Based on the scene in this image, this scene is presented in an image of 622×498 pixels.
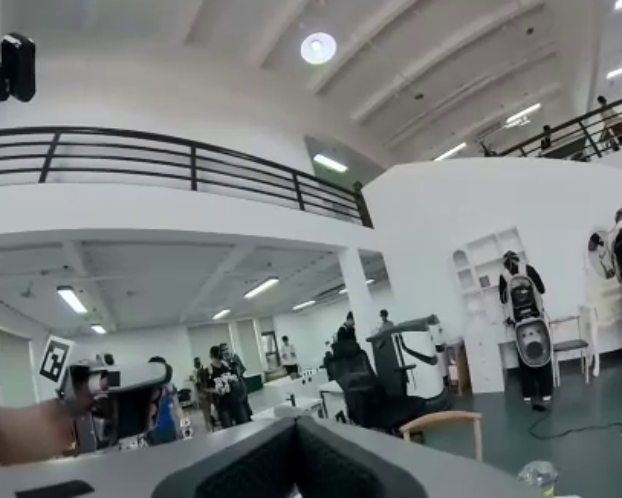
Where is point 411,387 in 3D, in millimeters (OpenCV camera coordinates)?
(1094, 1400, 2039)

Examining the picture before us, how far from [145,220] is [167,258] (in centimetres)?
118.0

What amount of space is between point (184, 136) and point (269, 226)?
5.615 feet

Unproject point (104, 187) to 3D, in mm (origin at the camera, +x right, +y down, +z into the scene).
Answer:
(-1772, -642, 1642)

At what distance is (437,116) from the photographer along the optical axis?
5.95m

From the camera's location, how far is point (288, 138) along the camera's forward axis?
4.04 meters

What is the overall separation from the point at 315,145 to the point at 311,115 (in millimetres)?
1091

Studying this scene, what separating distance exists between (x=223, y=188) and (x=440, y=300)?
3.31 meters

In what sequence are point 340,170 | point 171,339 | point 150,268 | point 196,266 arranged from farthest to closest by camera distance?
point 340,170
point 171,339
point 196,266
point 150,268

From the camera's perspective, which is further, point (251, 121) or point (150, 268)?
point (251, 121)

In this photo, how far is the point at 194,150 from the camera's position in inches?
100.67

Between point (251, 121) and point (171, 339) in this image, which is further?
point (171, 339)

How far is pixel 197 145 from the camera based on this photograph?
105.37 inches

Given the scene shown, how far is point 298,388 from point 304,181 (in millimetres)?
4113

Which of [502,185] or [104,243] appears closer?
[104,243]

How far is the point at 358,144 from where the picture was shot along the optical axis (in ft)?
18.11

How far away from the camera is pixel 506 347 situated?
7.741 ft

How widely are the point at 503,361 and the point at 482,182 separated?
2.41 meters

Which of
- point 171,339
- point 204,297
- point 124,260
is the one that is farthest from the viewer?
point 171,339

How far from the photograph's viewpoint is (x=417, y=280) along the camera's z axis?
341.4 centimetres

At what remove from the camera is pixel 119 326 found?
4.53 metres

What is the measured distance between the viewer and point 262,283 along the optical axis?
4.13 m

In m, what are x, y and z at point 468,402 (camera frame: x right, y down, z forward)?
(1.799, 1.591, 1.921)
